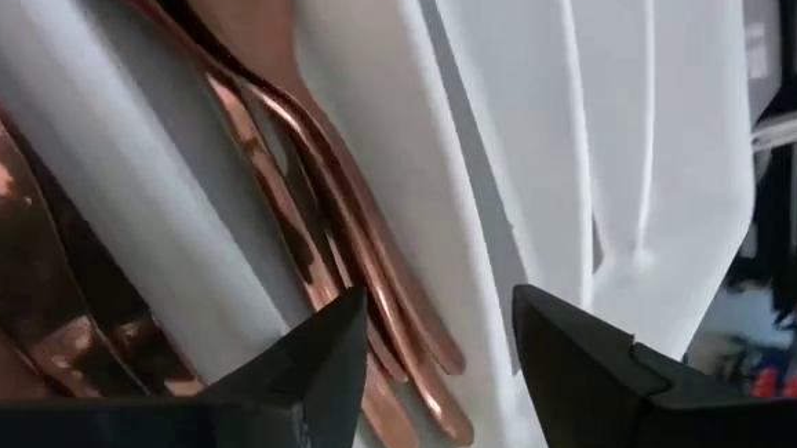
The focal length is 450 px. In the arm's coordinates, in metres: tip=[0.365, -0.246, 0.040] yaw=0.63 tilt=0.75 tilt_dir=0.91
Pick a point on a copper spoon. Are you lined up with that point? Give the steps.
Copper spoon: at (240, 6)
Going straight down, the gripper lands at: (390, 291)
Offset right in the picture ≈ -0.036 m
Offset up in the picture ≈ 0.067 m
Picture right, in the arm's axes = (cos(yaw), sin(yaw)) = (cos(0.63), sin(0.63)) = (0.808, 0.589)
Picture up, in the arm's axes = (-sin(yaw), cos(yaw)) = (-0.589, 0.808)
Move = offset right × picture right + offset up × picture up = -0.036 × (0.808, 0.589) + 0.067 × (-0.589, 0.808) = (-0.069, 0.033) m
New position = tip + move = (0.365, -0.246) + (-0.069, 0.033) = (0.296, -0.213) m
Length of the move = √((-0.069)² + 0.033²) = 0.076 m
Lined up (within 0.02 m)? 0.076 ≥ 0.02, so no
